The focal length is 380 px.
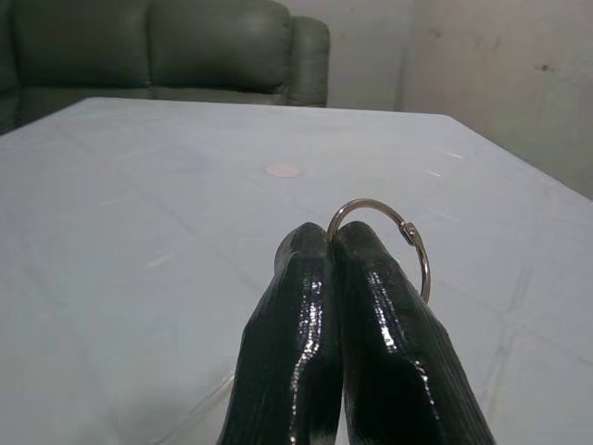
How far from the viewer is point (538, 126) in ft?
2.779

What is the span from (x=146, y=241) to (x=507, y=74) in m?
0.994

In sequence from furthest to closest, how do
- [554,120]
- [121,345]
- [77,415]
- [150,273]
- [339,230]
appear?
1. [554,120]
2. [150,273]
3. [121,345]
4. [77,415]
5. [339,230]

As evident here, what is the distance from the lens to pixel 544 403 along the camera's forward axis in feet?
0.608

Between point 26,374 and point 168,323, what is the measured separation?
0.068 meters

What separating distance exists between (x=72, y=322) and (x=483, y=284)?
0.270m

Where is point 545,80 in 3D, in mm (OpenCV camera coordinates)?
(558, -313, 835)

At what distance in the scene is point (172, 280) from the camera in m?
0.251

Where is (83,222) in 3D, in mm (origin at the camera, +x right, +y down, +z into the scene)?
(-179, 3, 313)

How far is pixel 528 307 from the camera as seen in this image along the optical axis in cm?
25.1

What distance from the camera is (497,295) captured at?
0.858ft

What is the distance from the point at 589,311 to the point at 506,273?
0.054 m

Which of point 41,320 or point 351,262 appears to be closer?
point 351,262

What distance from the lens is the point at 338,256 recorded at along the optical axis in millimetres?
82

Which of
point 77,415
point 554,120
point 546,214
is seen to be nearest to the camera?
point 77,415

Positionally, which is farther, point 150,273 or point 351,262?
point 150,273

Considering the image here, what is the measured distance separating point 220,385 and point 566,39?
0.992 meters

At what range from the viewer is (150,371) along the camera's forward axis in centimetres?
18.6

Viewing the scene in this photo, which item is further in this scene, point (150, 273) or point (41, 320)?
point (150, 273)

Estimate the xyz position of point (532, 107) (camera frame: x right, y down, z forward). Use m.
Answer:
(0.546, -0.261, 0.863)

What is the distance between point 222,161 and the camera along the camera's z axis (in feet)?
1.537

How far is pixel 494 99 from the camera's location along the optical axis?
3.224ft

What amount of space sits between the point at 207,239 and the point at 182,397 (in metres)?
0.143
